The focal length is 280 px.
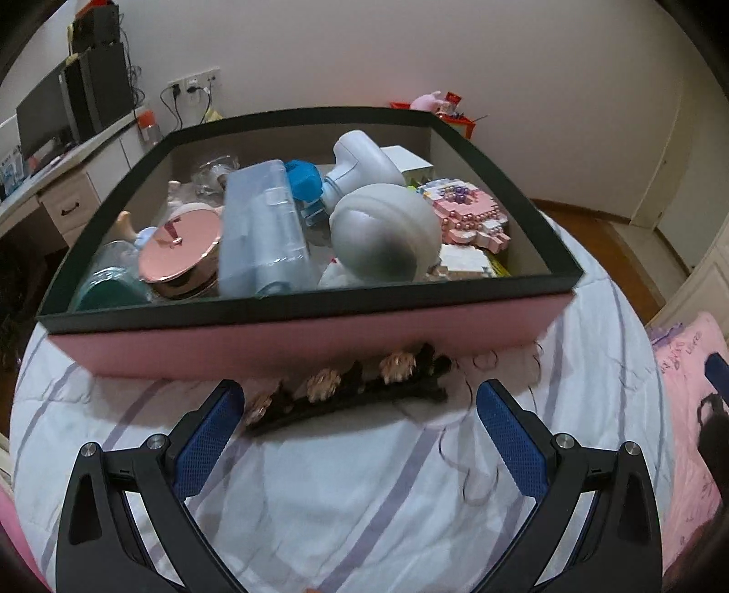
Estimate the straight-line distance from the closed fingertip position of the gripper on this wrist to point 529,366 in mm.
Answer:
96

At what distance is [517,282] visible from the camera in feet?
0.307

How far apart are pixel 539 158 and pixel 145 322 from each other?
1917mm

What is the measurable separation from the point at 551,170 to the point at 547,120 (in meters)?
0.385

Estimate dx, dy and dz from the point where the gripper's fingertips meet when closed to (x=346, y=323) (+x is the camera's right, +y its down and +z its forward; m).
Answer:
(-0.003, -0.027, -0.036)

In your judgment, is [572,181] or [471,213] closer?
[471,213]

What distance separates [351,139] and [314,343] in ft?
0.443

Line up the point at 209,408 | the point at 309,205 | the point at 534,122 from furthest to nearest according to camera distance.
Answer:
the point at 534,122
the point at 309,205
the point at 209,408

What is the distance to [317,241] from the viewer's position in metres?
0.175

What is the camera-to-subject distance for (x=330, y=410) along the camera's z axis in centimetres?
11.4

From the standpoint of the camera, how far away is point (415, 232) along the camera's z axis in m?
0.101

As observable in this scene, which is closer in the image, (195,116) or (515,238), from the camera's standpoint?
(515,238)

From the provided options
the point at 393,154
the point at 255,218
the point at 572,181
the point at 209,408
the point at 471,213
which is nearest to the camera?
the point at 209,408

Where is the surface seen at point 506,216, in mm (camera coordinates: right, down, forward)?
(93, -52, 152)

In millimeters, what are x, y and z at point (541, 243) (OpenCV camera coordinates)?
(98, -30, 124)

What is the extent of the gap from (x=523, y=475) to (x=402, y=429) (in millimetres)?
60

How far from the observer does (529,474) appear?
0.198 ft

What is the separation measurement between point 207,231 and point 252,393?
7.5cm

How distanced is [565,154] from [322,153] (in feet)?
6.190

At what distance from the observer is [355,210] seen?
0.098 metres

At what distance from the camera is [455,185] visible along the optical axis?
16.1 cm

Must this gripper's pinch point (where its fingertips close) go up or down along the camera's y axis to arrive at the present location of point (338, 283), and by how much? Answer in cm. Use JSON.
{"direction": "up", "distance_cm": 4.1}

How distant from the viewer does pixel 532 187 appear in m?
1.474

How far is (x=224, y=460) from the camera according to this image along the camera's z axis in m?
0.099

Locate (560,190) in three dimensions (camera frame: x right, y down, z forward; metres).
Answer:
(1.438, -0.775, 1.499)

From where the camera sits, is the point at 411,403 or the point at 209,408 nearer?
the point at 209,408

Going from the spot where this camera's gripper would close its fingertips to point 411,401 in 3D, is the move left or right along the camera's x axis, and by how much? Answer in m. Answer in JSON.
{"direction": "right", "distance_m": 0.025}
